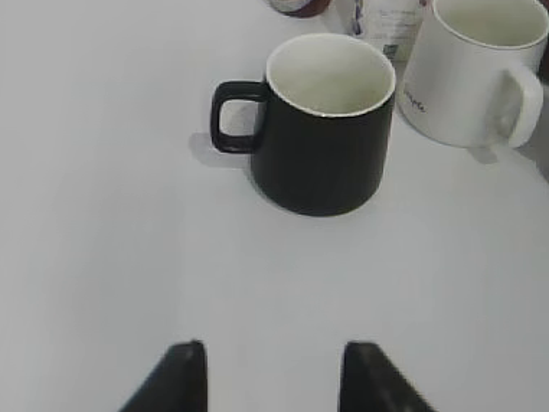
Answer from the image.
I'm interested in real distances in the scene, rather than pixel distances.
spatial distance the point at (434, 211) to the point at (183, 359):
38.0 cm
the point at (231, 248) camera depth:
43.5 cm
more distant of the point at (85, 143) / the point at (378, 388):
the point at (85, 143)
